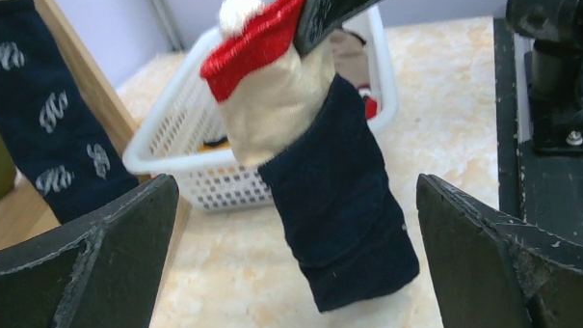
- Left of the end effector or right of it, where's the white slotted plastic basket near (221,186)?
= left
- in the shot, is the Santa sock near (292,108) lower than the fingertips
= no
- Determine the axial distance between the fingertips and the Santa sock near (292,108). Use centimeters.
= 4.0
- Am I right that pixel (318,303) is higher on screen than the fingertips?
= no
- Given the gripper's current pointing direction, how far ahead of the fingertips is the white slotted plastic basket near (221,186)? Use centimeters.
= 14.1
